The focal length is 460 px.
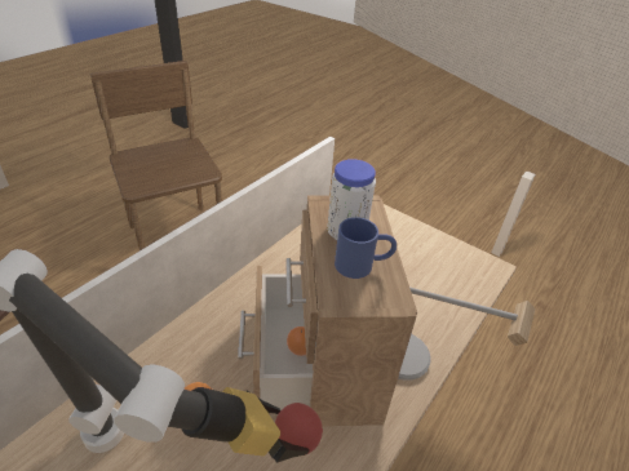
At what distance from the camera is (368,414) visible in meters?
0.94

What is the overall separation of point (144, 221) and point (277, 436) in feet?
6.69

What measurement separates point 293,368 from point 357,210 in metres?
0.42

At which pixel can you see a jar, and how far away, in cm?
[350, 192], 78.3 cm

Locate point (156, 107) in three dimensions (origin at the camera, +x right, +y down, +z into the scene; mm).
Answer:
(-739, -598, 2087)

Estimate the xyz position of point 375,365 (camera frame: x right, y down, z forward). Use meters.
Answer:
(0.106, 0.230, 0.826)

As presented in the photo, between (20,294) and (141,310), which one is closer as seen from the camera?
(20,294)

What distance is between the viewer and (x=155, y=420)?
517 mm

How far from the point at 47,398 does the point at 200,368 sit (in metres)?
0.35

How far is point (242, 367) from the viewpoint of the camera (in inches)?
41.20

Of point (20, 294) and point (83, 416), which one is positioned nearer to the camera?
point (20, 294)

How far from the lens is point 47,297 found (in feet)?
1.97

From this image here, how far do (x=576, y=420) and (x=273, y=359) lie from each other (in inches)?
52.97

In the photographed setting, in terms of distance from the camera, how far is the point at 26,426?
1019mm

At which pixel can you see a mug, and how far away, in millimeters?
(359,253), 758 millimeters

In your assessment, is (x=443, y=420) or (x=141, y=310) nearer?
(x=141, y=310)

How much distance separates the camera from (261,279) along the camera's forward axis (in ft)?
3.38

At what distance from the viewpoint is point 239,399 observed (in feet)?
2.13

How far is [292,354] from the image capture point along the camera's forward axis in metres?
1.06
